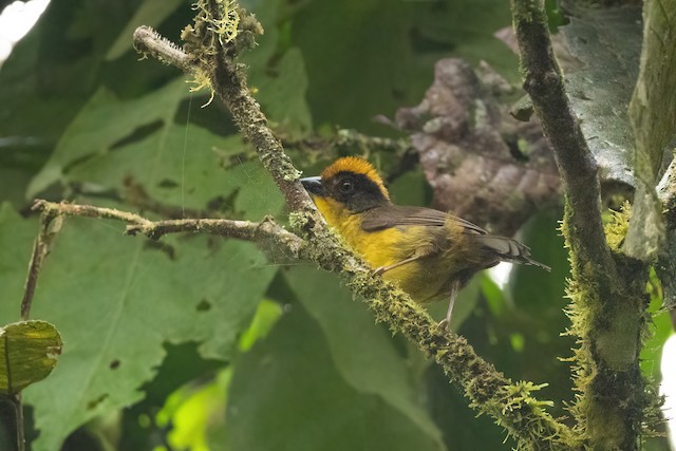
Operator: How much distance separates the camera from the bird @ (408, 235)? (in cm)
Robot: 75.4
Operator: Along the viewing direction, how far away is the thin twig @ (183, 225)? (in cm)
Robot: 67.2
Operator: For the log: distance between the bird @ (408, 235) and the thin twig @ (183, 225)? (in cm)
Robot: 14.0
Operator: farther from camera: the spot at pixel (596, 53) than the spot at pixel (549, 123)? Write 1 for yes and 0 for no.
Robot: 1
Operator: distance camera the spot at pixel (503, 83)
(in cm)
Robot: 88.4
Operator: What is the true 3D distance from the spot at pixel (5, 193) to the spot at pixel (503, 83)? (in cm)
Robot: 34.9
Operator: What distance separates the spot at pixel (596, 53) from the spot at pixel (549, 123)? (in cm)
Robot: 25.4
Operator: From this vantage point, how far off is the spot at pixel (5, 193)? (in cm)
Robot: 95.9
